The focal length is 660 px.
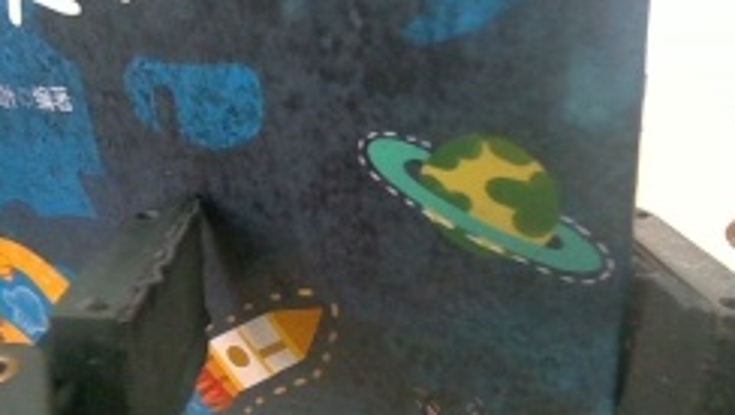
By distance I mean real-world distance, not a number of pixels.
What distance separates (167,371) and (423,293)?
34 millimetres

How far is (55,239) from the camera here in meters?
0.125

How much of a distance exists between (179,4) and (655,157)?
0.418 meters

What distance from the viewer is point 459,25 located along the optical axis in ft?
0.225

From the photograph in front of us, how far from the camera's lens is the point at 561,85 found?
0.068m

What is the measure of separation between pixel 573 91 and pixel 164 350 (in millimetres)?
55

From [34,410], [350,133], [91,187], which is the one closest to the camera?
[34,410]

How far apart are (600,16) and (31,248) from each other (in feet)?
0.390

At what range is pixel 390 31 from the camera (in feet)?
0.235

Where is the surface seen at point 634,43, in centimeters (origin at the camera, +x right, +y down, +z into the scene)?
(2.5, -1.6, 6.4)

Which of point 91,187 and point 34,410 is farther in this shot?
point 91,187

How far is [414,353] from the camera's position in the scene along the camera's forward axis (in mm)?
90

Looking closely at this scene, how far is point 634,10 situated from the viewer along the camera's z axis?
6.3 centimetres

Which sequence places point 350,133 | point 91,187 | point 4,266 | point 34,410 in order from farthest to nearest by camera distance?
point 4,266 → point 91,187 → point 350,133 → point 34,410

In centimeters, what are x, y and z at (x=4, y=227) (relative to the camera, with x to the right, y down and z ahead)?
(-7.7, 0.4, 13.4)

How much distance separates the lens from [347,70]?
76 millimetres

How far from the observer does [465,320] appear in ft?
0.277

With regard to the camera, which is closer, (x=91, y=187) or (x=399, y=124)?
(x=399, y=124)

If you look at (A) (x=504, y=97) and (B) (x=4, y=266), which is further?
(B) (x=4, y=266)

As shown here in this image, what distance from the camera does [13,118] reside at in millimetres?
108

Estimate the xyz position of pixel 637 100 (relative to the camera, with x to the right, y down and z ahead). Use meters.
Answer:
(0.026, -0.011, 0.066)

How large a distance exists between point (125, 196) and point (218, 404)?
1.85 inches
